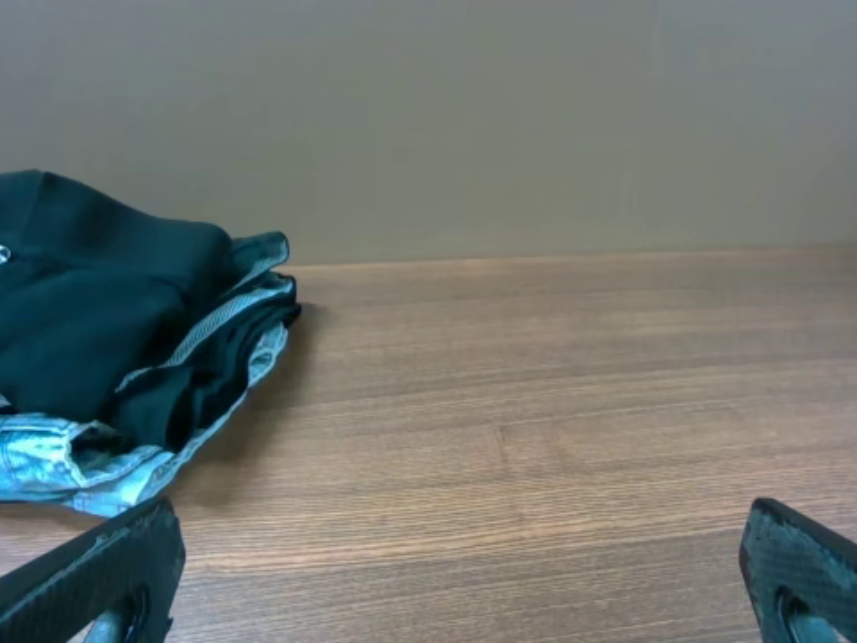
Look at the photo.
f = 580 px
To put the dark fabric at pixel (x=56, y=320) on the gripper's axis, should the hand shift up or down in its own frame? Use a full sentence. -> To aim directly at the dark fabric at pixel (x=56, y=320), the end effector must shift, in its own frame, down.
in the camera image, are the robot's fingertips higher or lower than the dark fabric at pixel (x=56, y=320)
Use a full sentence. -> The robot's fingertips are lower in the camera image.
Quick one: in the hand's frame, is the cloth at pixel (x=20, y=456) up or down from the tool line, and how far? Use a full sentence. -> The up/down move of the end effector in its own frame that lines it up with the cloth at pixel (x=20, y=456) is 10.9cm down.
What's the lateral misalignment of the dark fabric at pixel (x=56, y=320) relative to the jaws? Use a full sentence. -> Centering the tool tip on the dark fabric at pixel (x=56, y=320) calls for a sideways translation of 20.7cm left.
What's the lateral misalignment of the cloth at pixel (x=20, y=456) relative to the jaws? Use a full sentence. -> Centering the tool tip on the cloth at pixel (x=20, y=456) calls for a sideways translation of 21.8cm left.
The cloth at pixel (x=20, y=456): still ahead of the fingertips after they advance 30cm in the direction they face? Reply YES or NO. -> NO.
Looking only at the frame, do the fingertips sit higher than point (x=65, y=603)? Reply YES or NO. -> YES.
